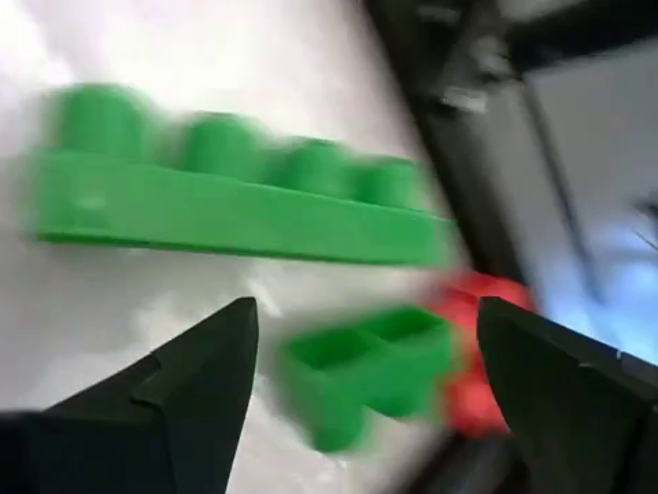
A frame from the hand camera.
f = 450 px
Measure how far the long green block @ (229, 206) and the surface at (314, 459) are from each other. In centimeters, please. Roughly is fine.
12
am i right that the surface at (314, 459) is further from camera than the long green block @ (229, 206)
Yes.
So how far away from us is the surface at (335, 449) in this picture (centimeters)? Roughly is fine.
15
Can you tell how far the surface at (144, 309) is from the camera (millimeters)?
146
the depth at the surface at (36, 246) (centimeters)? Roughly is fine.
13
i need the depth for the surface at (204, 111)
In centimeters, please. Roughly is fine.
15
